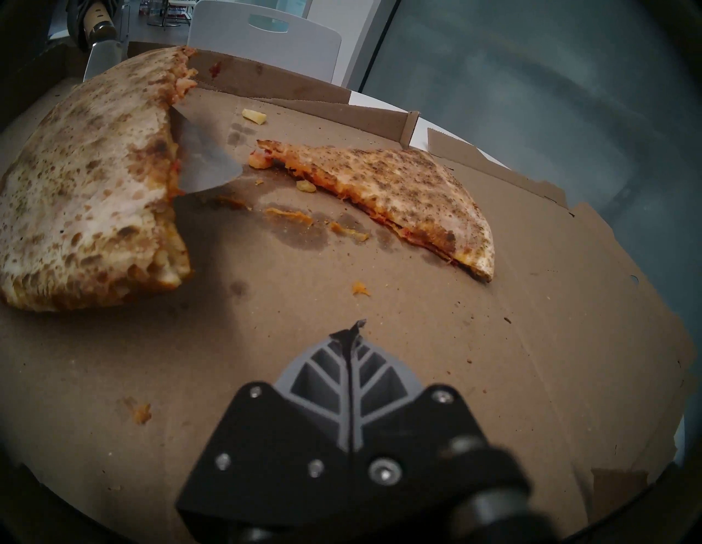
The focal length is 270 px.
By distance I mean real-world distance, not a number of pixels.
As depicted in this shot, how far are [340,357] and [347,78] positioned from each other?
1.112 meters

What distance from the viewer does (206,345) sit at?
0.099m

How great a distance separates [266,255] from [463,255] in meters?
0.139

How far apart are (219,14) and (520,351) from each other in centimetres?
91.5

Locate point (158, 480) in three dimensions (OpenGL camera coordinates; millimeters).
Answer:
(-58, -66, -65)

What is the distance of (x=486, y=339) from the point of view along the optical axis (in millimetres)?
160

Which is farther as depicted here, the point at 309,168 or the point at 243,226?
the point at 309,168

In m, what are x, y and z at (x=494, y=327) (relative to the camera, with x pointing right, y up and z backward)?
(0.097, -0.040, -0.169)

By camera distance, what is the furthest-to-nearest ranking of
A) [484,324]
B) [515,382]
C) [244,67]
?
[244,67] → [484,324] → [515,382]

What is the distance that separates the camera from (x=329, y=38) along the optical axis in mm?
724

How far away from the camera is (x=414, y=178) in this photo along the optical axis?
238 millimetres

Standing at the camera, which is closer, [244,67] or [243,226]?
[243,226]

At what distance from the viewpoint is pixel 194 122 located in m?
0.199

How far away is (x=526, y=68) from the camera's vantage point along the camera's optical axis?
0.547m

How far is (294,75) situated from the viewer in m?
0.268

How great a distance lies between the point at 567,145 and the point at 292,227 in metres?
0.707

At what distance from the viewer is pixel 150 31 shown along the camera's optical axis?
233.7cm
